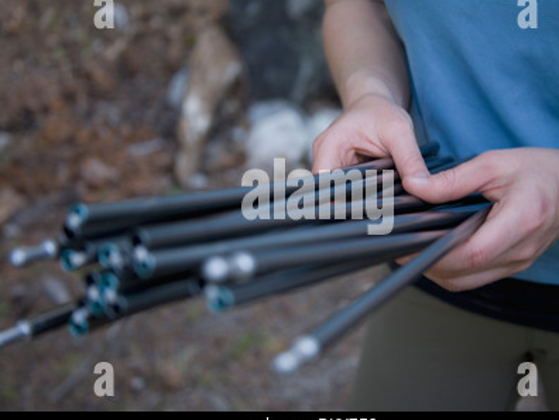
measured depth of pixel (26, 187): 2105 mm
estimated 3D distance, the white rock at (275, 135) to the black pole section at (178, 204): 1509 mm
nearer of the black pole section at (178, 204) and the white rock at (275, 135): the black pole section
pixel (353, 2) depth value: 1117 mm
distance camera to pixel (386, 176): 902 mm
